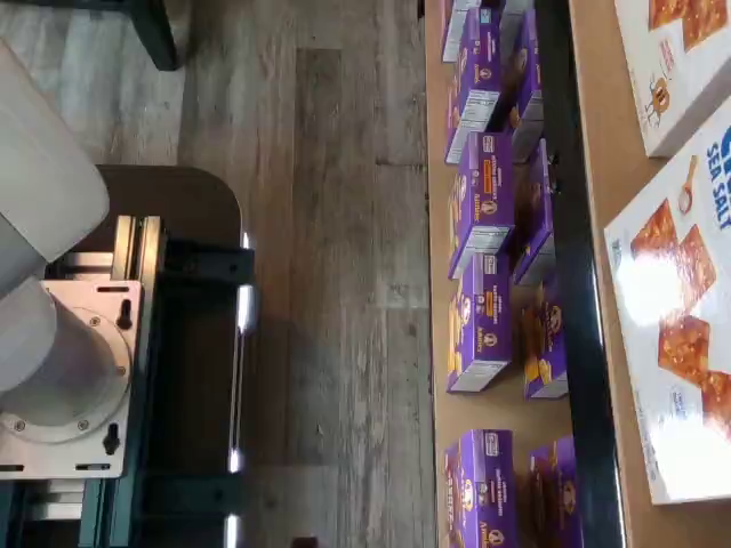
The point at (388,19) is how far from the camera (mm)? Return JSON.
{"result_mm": 1207}
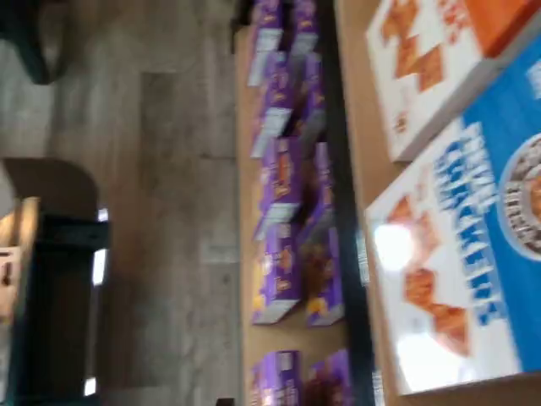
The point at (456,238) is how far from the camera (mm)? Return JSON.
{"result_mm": 290}
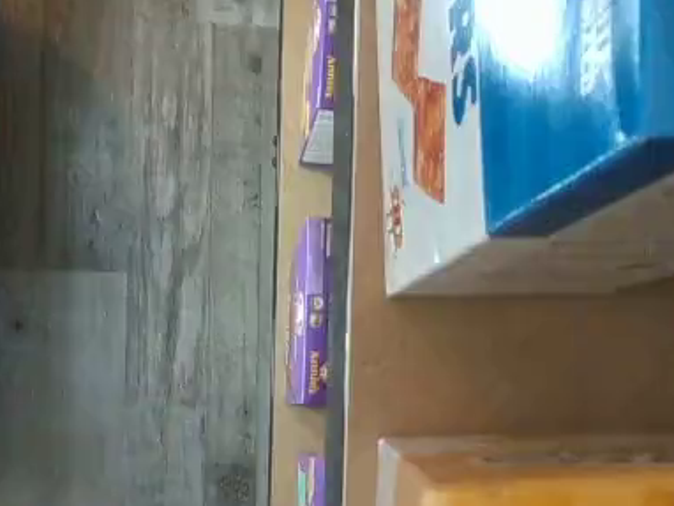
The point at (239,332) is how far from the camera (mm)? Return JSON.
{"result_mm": 1040}
